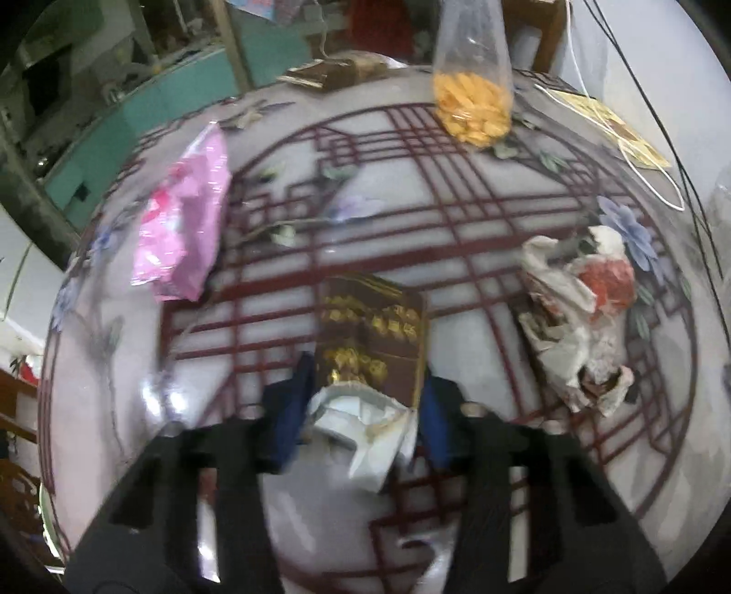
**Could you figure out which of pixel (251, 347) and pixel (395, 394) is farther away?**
Pixel (251, 347)

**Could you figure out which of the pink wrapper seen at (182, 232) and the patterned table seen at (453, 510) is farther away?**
The pink wrapper

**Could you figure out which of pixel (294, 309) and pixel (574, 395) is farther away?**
Pixel (294, 309)

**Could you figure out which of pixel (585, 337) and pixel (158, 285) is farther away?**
Pixel (158, 285)

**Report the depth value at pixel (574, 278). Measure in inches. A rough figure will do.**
About 4 inches

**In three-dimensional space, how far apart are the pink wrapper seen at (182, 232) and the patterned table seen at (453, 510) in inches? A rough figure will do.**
About 8 inches

